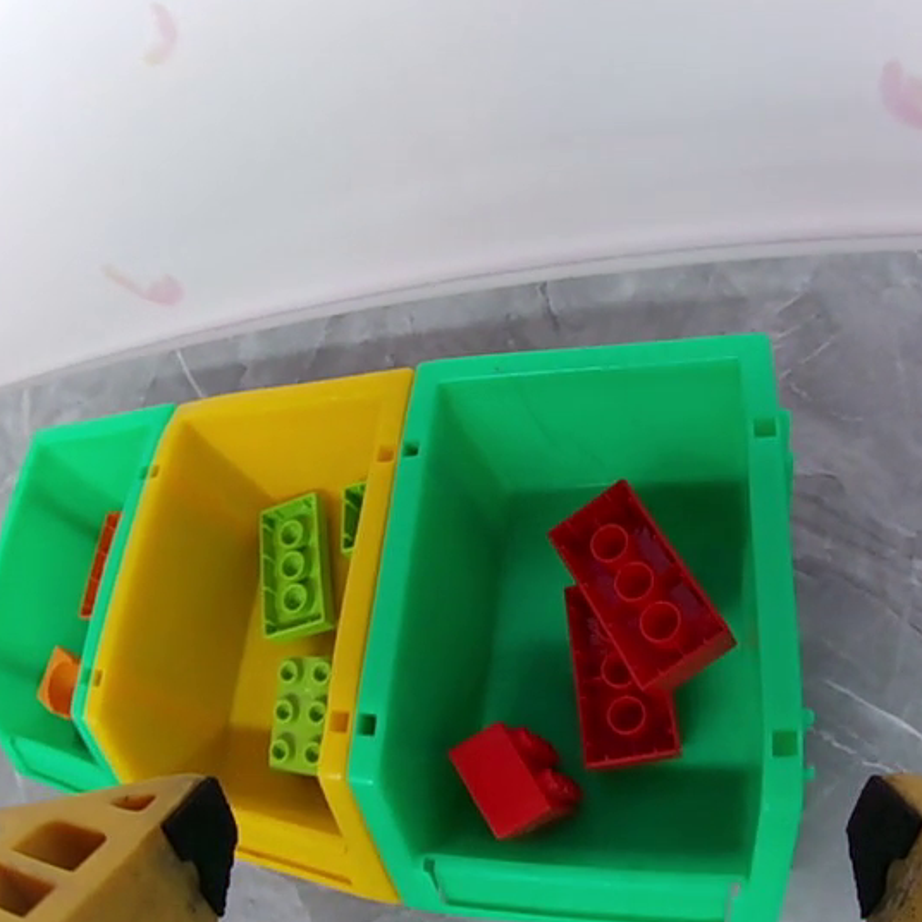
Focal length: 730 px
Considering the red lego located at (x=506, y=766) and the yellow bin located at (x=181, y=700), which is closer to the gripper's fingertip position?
the red lego
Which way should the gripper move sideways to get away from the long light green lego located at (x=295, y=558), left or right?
right
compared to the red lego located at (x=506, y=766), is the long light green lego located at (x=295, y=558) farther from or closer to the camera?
farther
